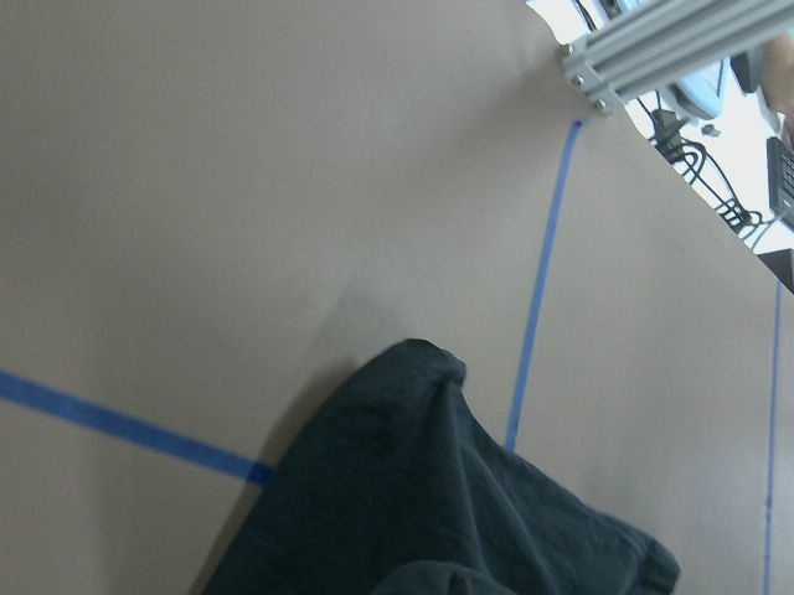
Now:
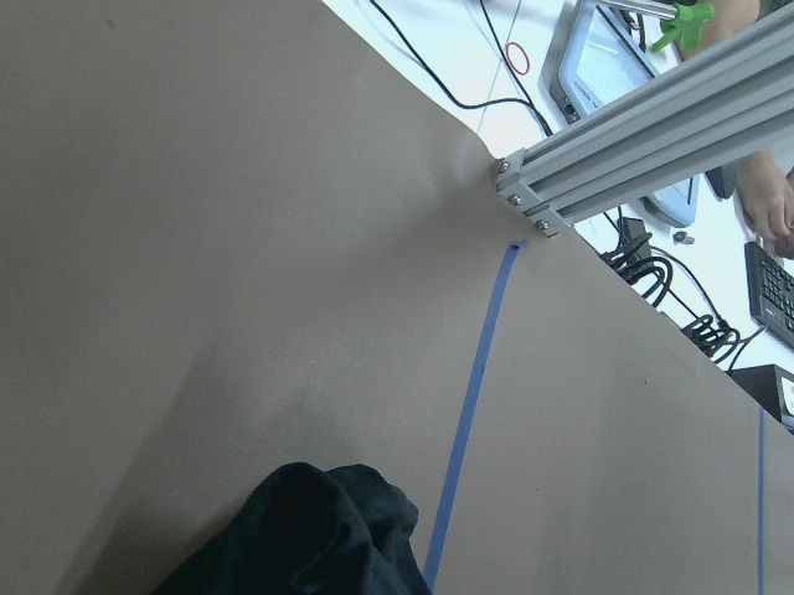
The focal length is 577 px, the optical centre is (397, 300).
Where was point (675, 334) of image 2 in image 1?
[708, 212]
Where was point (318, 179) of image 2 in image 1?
[420, 59]
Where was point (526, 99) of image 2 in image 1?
out of view
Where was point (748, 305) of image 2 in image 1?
[768, 196]
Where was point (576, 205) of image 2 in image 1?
[630, 84]
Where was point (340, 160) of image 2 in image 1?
[436, 42]
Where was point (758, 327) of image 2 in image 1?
[775, 216]
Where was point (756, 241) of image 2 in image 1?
[777, 136]
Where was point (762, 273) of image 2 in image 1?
[782, 166]
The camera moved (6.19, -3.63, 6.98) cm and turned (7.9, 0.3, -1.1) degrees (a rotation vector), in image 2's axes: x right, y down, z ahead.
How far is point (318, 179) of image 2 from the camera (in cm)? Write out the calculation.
Same point in image 1: (420, 59)
Lens distortion: small
Corrected for the turn = (420, 59) rotated by (-7.9, -0.3, 1.1) degrees = (420, 148)
Parallax in x = 420 - 318 = 102 px
Pixels from centre = 420 - 397 = 23 px
Depth = (focal length * move right - pixels from centre * move ahead) / parallax = (577 * 6.19 - 23 * 6.98) / 102 = (3571.63 - 160.54) / 102 = 3411.09 / 102 = 33.4 cm
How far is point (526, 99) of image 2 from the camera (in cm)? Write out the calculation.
Same point in image 1: out of view, so can't triangulate
Depth ≈ 68.1 cm
